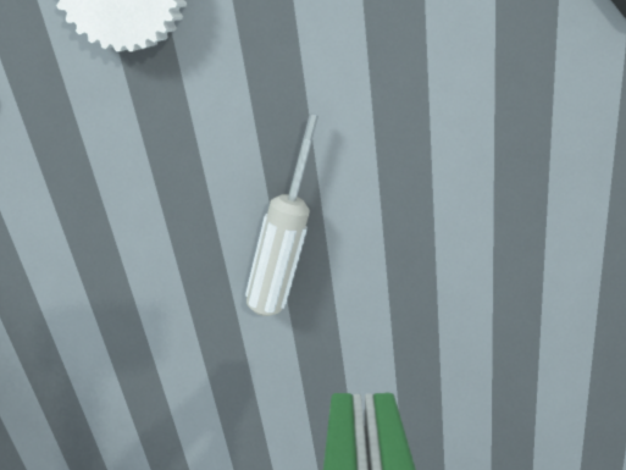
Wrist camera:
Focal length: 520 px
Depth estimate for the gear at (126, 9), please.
18.6 centimeters.
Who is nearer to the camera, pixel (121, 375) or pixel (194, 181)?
Pixel (194, 181).
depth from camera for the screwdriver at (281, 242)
21.4 centimeters.
